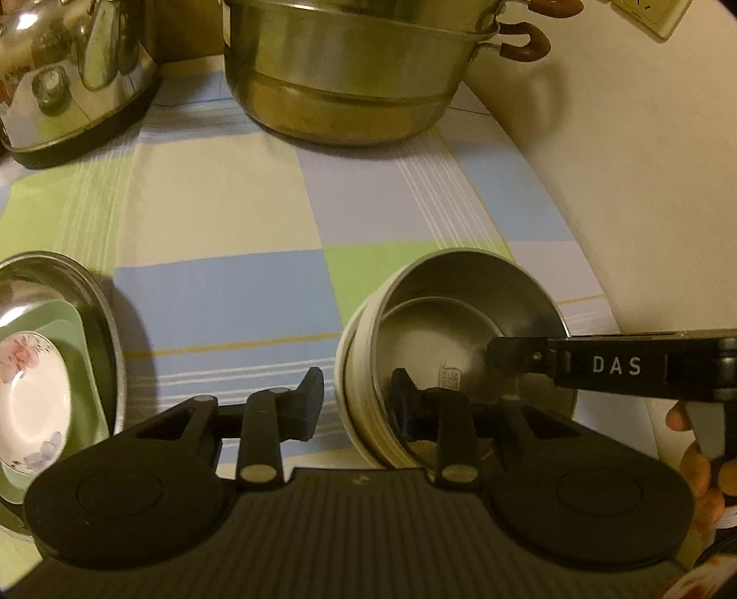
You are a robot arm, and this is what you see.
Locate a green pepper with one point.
no green pepper in this image
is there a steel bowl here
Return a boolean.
true
